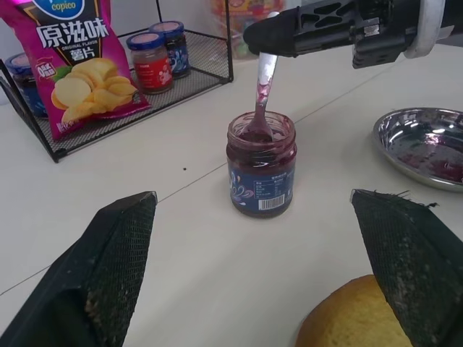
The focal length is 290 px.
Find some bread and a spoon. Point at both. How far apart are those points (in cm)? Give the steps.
Bread: pixel (356, 317), depth: about 17.0 cm
Spoon: pixel (257, 130), depth: about 22.7 cm
Offset across the image: about 13.2 cm
Depth offset = 22.7 - 17.0 = 5.7 cm
Total distance = sqrt(offset across the image^2 + depth offset^2) = sqrt(13.2^2 + 5.7^2) = 14.4 cm
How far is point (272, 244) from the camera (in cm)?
23.9
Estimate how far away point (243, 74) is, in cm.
52.0
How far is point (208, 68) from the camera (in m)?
0.545
